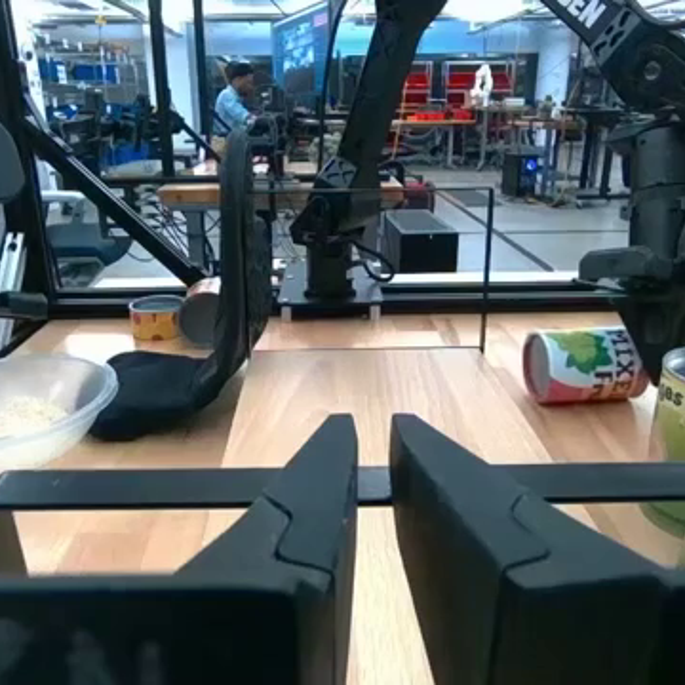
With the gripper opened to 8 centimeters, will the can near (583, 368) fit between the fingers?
Yes
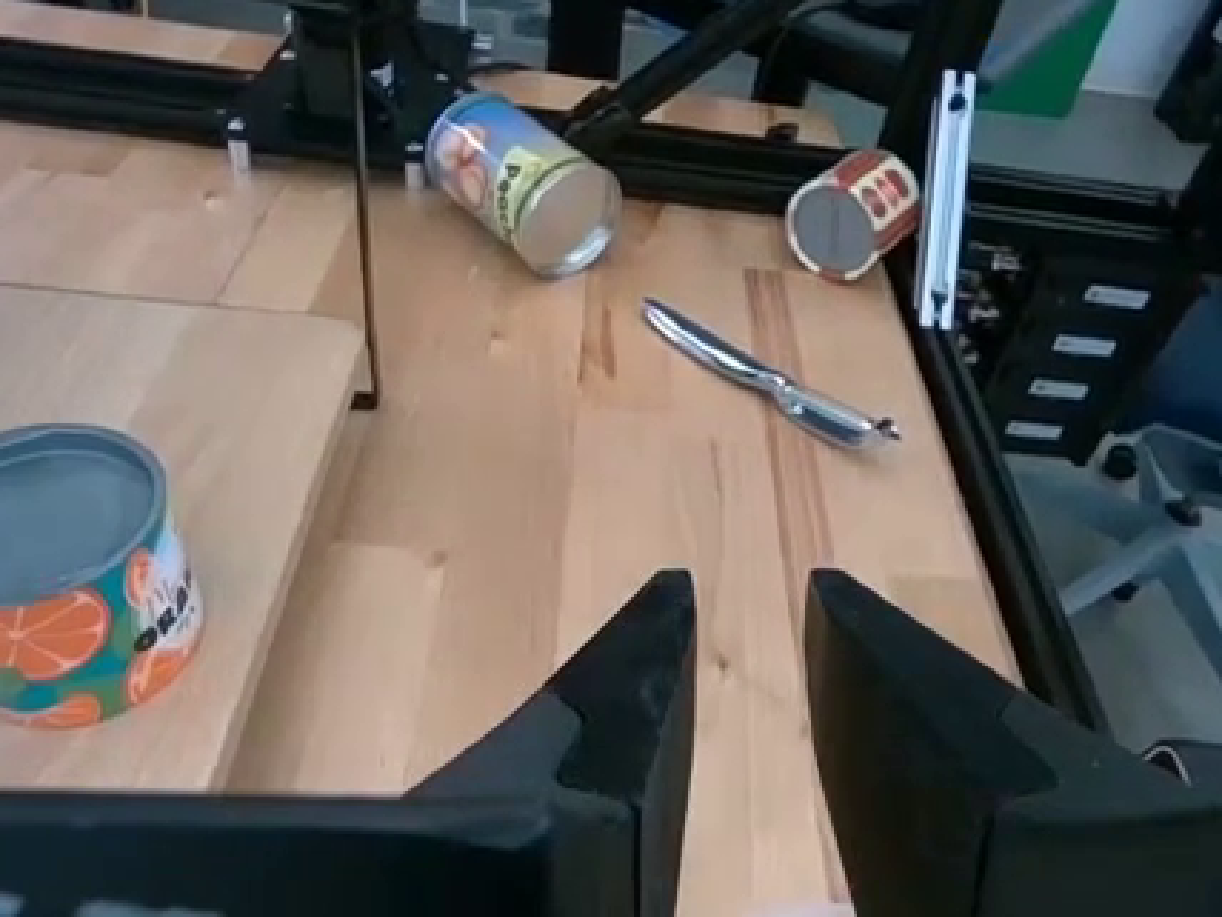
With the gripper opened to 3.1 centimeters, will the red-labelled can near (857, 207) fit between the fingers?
No
